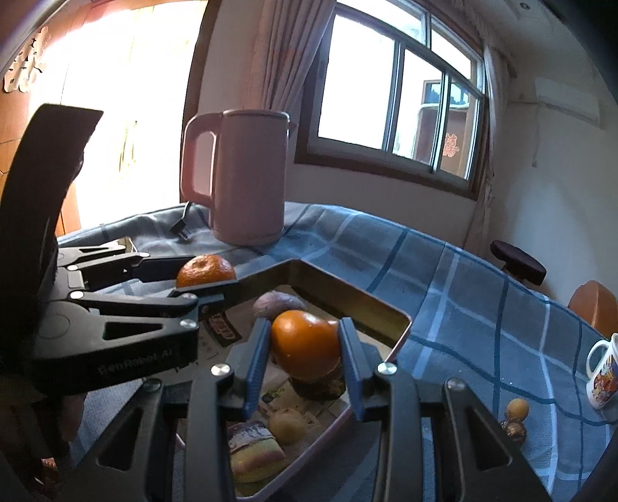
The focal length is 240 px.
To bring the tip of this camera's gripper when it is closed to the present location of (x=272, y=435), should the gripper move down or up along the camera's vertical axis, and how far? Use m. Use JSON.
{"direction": "down", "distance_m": 0.063}

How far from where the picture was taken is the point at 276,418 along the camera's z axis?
12.3 cm

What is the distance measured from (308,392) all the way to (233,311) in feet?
0.366

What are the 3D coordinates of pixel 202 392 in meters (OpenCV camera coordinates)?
(-0.032, 0.041, 0.063)

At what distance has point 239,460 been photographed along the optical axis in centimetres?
8.6

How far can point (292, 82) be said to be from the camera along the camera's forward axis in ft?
2.540

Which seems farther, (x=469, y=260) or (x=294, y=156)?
(x=294, y=156)

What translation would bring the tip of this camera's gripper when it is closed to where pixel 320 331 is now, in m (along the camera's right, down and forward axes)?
(0.008, -0.005, -0.021)

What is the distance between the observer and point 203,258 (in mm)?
159

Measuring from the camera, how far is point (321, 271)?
0.822 feet

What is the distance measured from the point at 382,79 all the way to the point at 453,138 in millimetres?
941

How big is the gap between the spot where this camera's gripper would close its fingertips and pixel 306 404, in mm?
73

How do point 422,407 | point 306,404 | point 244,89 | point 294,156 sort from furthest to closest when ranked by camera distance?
1. point 294,156
2. point 244,89
3. point 306,404
4. point 422,407

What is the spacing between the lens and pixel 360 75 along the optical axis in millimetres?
1026

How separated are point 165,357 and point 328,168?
48.21 inches

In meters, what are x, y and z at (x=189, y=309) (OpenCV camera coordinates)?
(-0.055, 0.022, 0.106)

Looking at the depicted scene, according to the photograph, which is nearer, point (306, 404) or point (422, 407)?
point (422, 407)

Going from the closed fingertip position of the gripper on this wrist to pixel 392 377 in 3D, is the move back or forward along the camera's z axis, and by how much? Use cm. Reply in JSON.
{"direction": "back", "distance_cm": 6.0}

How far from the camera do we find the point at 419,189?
4.772 feet

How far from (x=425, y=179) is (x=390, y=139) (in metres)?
0.407

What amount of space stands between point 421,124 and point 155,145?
1.693m

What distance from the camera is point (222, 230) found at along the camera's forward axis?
38.4 centimetres

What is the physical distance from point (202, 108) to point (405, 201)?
4.402 feet

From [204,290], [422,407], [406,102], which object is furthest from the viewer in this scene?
[406,102]

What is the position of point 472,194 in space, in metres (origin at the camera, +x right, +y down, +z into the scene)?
(1.597, -0.659, 1.723)

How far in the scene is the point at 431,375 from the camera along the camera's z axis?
7.18 inches
